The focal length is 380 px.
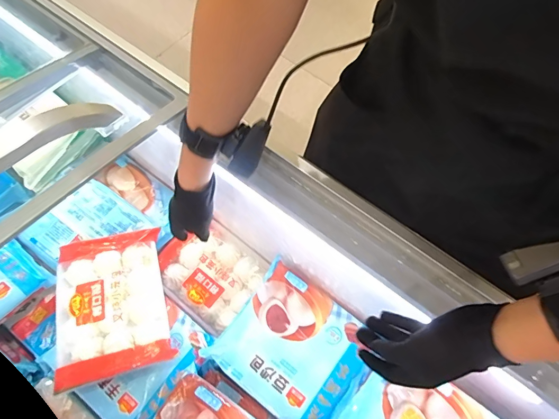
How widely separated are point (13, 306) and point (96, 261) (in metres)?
0.151

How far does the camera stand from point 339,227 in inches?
20.25

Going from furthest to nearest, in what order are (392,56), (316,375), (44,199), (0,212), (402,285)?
(0,212) > (316,375) > (402,285) > (44,199) > (392,56)

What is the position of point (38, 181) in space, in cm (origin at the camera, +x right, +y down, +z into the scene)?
(-46.0, -5.3, 72.8)

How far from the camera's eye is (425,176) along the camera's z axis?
0.438 meters

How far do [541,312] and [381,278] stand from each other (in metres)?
0.209

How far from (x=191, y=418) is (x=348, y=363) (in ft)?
0.819

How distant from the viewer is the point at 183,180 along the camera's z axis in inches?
18.52

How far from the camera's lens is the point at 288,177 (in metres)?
0.524

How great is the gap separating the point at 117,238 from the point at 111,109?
0.874 ft

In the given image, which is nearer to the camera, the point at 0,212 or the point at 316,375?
the point at 316,375

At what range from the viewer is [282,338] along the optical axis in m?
0.616

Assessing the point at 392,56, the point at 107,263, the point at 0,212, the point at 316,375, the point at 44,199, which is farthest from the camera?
the point at 0,212

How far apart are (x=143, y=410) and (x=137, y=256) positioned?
0.241 m

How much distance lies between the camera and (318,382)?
0.592 meters

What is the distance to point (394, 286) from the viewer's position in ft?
1.618

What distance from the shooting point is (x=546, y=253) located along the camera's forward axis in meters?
0.317

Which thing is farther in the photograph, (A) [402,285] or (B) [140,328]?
(B) [140,328]

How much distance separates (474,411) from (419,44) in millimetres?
468

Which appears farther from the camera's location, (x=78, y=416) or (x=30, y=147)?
(x=78, y=416)

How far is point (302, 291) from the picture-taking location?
63.6cm

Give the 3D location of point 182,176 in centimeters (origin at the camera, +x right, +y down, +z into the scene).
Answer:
(-11.8, -4.0, 46.6)

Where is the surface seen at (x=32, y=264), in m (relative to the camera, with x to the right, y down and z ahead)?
(-0.441, 0.099, 0.681)
